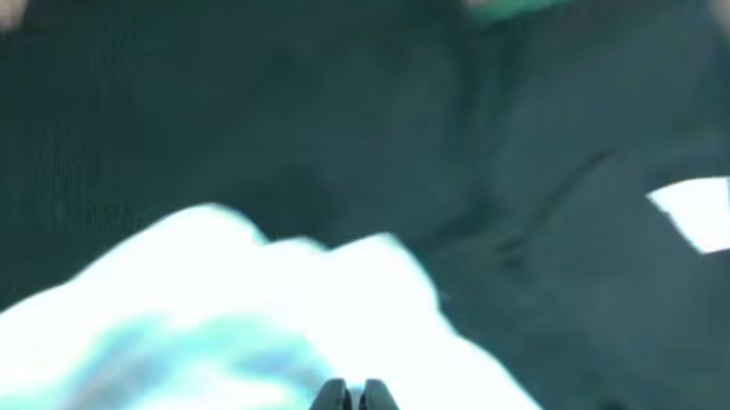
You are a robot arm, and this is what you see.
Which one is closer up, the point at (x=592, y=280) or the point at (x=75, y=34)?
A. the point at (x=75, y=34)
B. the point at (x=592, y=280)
A
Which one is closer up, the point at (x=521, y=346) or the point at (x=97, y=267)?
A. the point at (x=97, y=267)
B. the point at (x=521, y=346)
A
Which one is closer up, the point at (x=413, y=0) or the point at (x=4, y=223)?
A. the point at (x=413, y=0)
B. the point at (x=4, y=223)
B
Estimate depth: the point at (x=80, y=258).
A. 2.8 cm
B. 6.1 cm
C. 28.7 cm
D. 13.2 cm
D
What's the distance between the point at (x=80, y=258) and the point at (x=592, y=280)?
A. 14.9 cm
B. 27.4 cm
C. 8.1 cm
A
